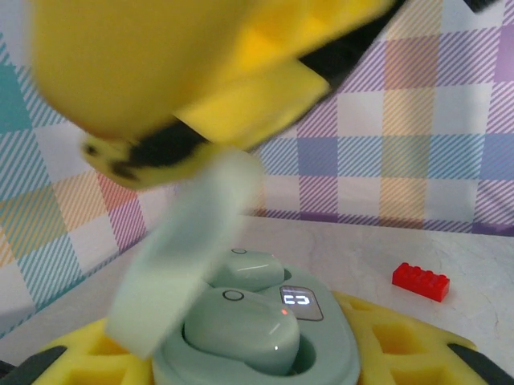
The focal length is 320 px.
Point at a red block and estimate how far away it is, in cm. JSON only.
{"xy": [420, 281], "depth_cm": 41.9}
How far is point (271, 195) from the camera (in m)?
0.77
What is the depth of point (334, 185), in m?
0.71
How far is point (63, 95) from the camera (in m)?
0.04
